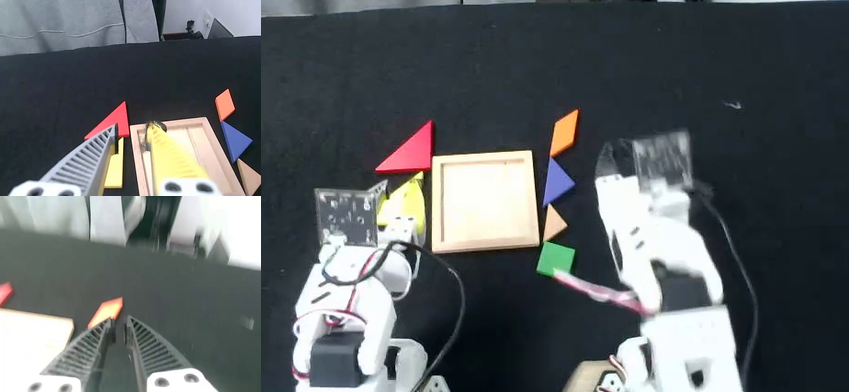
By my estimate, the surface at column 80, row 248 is 0.407 m from the camera.
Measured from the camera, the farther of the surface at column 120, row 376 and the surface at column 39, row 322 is the surface at column 39, row 322.
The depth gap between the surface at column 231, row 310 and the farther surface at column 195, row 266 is 0.071 m.
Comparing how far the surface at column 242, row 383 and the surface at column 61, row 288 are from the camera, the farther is the surface at column 61, row 288.
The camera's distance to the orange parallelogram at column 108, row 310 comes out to 0.298 m.
